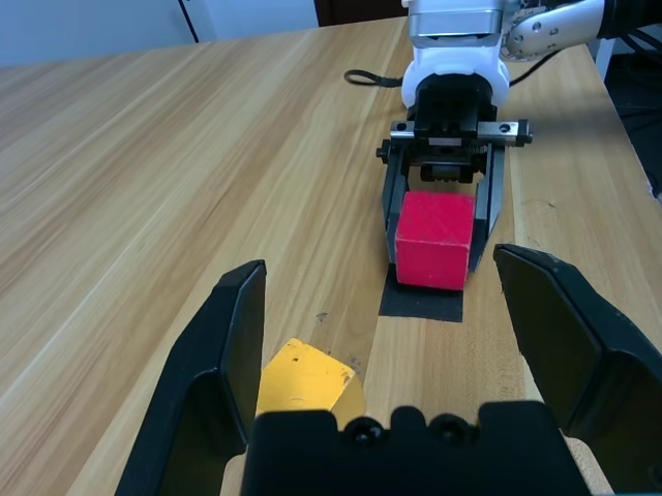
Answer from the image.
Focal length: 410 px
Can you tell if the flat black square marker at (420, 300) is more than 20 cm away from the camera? yes
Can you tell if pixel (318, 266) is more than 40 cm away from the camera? no
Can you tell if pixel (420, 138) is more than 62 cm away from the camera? no
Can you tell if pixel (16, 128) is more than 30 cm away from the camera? yes
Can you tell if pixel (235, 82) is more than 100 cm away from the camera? no
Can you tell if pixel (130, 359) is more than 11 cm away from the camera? yes
